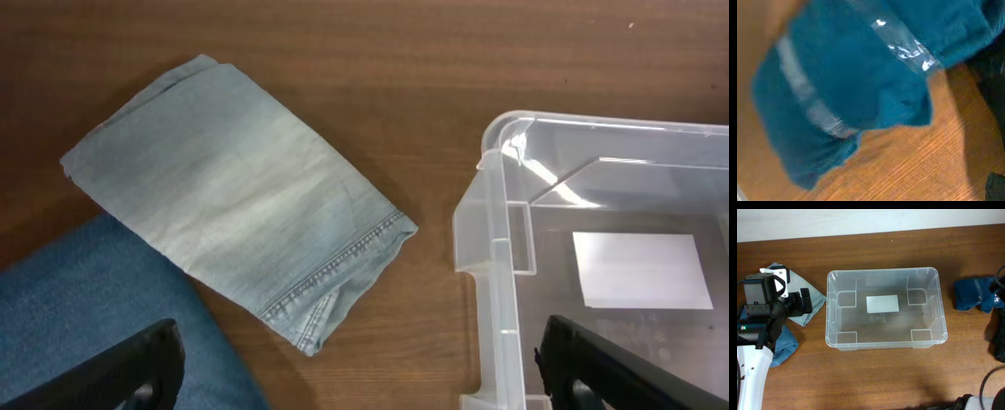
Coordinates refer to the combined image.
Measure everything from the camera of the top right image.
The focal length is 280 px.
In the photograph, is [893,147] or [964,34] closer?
[964,34]

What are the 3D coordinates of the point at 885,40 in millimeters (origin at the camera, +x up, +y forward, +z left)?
(41, 194, -9)

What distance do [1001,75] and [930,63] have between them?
0.05m

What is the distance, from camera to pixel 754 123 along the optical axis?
1.000ft

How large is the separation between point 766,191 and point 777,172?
28 millimetres

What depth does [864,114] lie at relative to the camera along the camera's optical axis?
19.5 centimetres

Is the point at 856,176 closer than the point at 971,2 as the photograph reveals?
No

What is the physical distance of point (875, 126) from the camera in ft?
0.65

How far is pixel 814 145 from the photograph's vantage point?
206mm

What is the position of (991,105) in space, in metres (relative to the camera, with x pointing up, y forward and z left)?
(-0.004, 0.215, -0.086)

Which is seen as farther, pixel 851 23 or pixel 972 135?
pixel 972 135

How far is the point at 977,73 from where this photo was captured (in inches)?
8.61

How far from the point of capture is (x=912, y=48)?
0.20 m

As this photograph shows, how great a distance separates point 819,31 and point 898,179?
0.15 meters

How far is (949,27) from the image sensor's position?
192mm

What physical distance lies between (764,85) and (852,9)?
0.10 meters

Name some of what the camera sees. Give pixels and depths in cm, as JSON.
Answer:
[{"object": "folded teal garment", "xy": [873, 67], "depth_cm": 19.5}]

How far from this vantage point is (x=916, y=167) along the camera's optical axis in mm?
258
